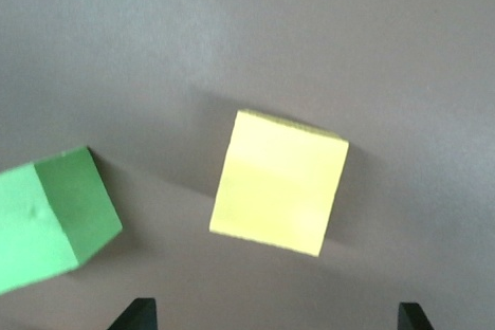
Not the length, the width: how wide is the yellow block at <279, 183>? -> ~5.9 cm
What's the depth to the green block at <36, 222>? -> ~21.1 cm
